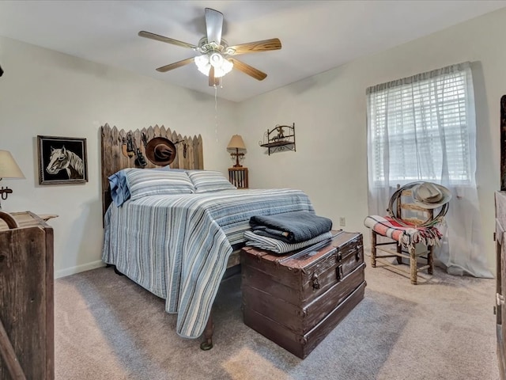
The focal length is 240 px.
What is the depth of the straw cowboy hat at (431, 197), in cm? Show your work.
Opposite edges: (412, 195), (451, 195)
Actual size ~ 37.7 cm
Apparent size = 451 - 412 = 39 px
Depth = focal length * actual size / apparent size = 240 * 37.7 / 39 = 232.0 cm
